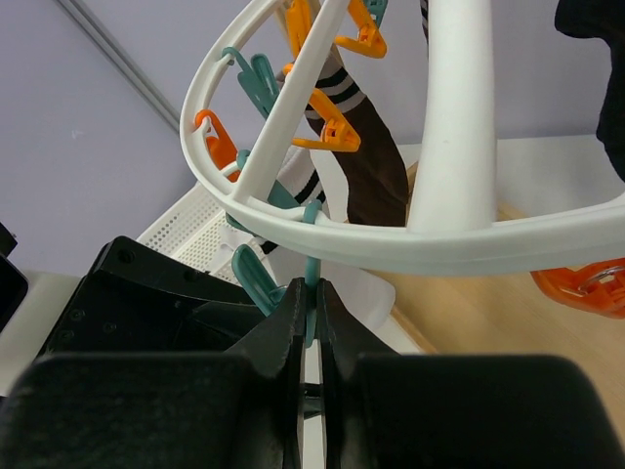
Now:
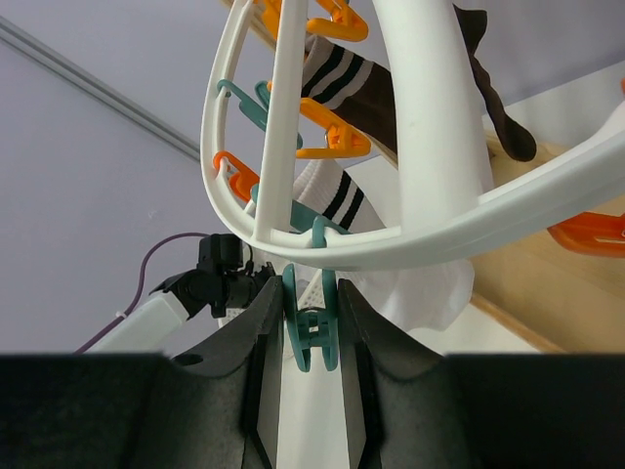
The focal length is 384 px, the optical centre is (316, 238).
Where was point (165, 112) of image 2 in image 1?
[121, 32]
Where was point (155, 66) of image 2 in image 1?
out of view
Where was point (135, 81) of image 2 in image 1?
out of view
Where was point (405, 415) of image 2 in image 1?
on the gripper
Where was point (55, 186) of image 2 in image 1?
out of view
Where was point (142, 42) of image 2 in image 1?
out of view
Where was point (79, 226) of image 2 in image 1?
out of view
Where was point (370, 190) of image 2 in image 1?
hidden
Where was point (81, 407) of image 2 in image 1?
on the gripper
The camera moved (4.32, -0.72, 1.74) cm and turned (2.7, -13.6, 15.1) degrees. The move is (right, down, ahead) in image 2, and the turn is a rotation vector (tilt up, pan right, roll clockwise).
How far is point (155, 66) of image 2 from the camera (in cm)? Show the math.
In image 1: out of view, so can't triangulate
Depth by eye ≈ 72.6 cm
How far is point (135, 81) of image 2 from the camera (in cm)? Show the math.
In image 1: out of view, so can't triangulate
Depth by eye ≈ 77.3 cm
